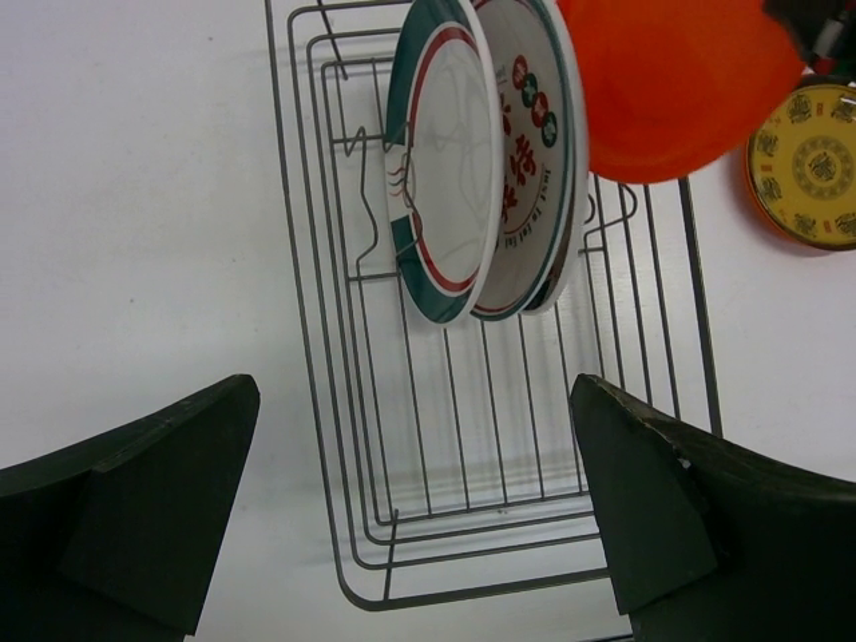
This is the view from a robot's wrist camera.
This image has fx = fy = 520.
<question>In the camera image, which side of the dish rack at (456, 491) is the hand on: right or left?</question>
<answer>left</answer>
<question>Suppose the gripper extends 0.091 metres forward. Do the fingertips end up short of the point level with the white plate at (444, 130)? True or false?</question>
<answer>true</answer>
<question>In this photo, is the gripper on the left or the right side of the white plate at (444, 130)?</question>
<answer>left</answer>
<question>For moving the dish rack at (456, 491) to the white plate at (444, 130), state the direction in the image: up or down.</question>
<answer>up</answer>
